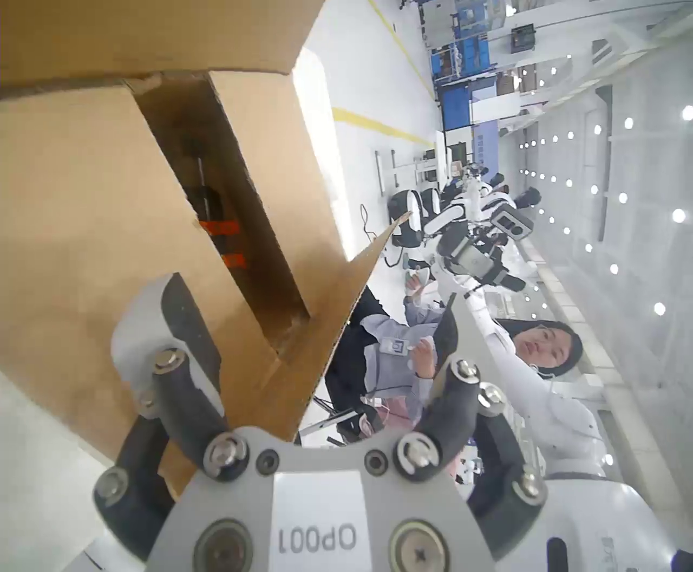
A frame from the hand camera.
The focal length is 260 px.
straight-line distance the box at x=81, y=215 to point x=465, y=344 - 0.176 metres.
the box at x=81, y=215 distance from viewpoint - 0.115 metres.
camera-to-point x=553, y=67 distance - 5.270 metres.
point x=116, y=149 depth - 0.127 metres.
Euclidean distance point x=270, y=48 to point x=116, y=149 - 0.147 metres.
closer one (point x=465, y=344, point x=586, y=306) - Point x=465, y=344.
